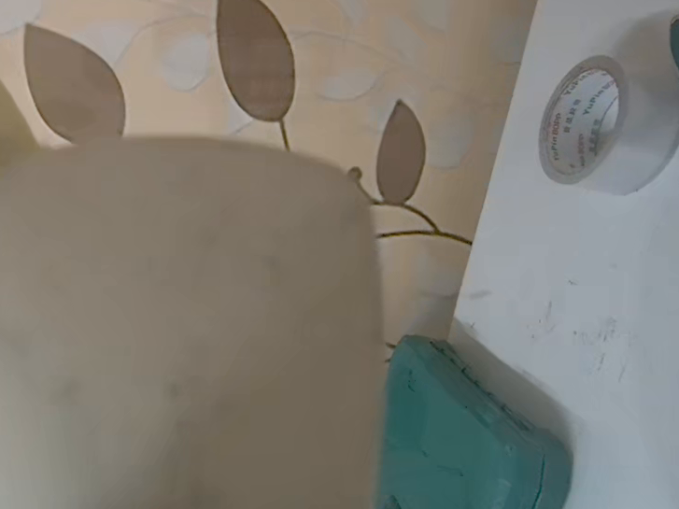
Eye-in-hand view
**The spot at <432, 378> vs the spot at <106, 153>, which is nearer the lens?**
spot at <106, 153>

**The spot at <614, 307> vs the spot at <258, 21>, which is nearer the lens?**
spot at <614, 307>

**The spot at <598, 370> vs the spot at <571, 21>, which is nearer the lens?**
spot at <598, 370>

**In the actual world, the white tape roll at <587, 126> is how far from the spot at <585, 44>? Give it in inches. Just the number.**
3.2

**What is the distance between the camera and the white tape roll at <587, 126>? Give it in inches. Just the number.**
24.2

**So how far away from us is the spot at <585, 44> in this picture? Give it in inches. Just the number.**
25.6

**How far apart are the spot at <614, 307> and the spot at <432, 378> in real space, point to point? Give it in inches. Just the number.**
7.2

